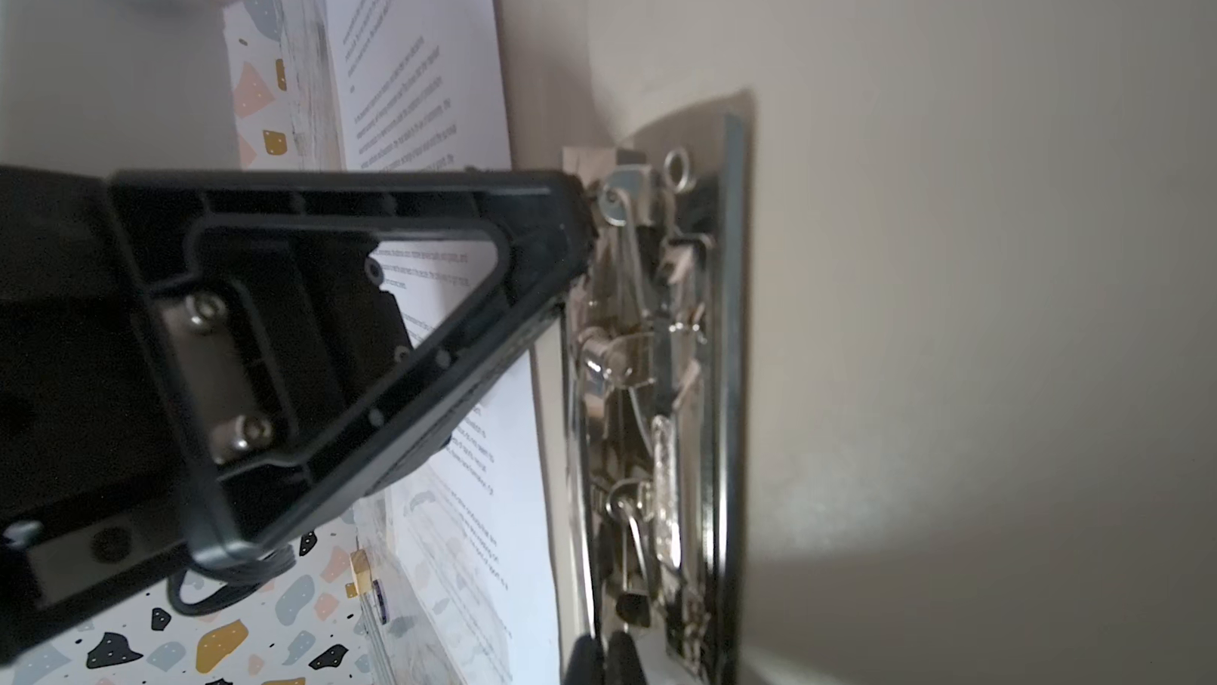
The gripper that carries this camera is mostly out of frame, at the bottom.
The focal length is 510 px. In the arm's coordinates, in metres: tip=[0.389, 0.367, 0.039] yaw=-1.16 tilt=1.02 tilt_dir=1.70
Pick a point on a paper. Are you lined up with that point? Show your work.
Paper: at (481, 587)
Spot straight below the gripper: (655, 631)
Gap right in the image ≈ -0.104 m
Gap up in the image ≈ -0.050 m (measured parallel to the ground, though from here the point appears above the landing spot)
Image right, in the arm's axes = (cos(yaw), sin(yaw)) = (cos(-1.16), sin(-1.16)) = (0.399, -0.917)
Image up, in the arm's axes = (-sin(yaw), cos(yaw)) = (0.917, 0.399)
Move = gap right · image right + gap up · image up = -0.104 · (0.399, -0.917) + (-0.050) · (0.917, 0.399) = (-0.087, 0.075) m
Goal = tip + move = (0.389, 0.367) + (-0.087, 0.075) = (0.302, 0.442) m
Distance to move = √((-0.087)² + 0.075²) = 0.115 m
Lined up (within 0.02 m)? 0.115 ≥ 0.02, so no
